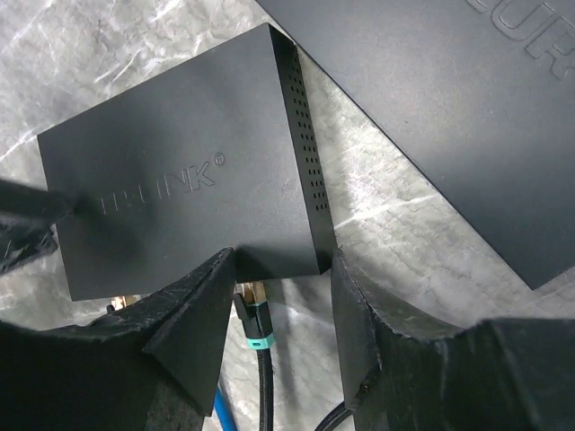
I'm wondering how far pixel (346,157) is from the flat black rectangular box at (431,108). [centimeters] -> 4.6
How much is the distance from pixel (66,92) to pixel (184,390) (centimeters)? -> 22.4
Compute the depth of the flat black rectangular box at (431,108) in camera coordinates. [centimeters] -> 11.3
